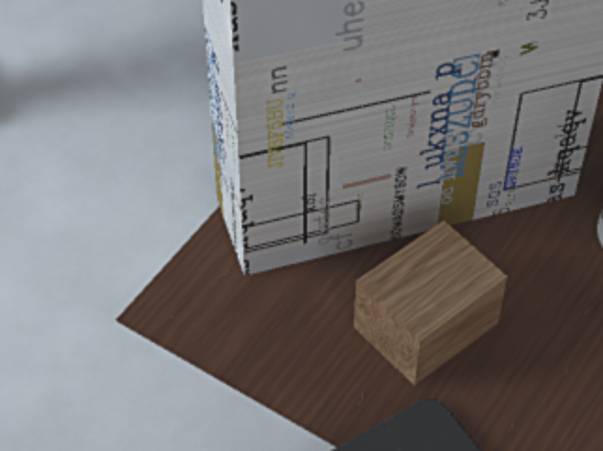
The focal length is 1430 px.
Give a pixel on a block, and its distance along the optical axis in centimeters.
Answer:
(429, 302), 72.7 centimeters

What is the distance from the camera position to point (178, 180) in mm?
834

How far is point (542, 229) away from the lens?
81.0 cm

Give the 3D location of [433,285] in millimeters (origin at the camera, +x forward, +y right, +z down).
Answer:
(734, 68, 31)

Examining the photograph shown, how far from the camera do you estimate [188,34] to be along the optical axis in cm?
90.7

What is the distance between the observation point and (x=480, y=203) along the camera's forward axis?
80.3 cm

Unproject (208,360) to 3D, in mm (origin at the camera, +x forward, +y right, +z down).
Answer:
(756, -49, 71)

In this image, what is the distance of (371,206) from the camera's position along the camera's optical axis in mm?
775

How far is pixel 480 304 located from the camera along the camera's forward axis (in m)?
0.736

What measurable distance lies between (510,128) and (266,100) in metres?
0.147

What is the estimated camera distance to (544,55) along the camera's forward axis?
72.0 centimetres

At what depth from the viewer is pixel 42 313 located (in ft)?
2.547
